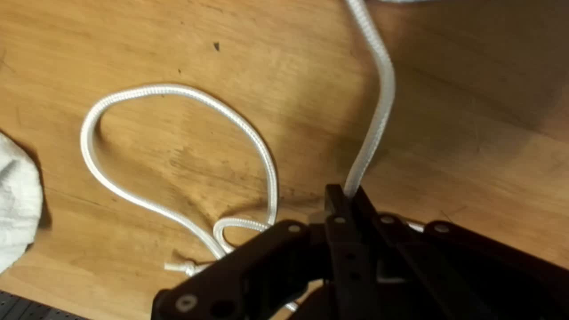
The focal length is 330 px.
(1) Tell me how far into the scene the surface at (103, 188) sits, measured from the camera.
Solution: 24.1 centimeters
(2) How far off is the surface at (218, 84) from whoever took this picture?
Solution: 19.1 centimeters
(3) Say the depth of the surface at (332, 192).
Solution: 15.5 centimeters
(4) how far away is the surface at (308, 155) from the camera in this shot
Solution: 20.2 centimeters
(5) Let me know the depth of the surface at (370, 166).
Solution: 19.9 centimeters
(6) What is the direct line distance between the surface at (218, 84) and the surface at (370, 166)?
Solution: 10.3 centimeters
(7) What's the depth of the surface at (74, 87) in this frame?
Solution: 20.6 centimeters
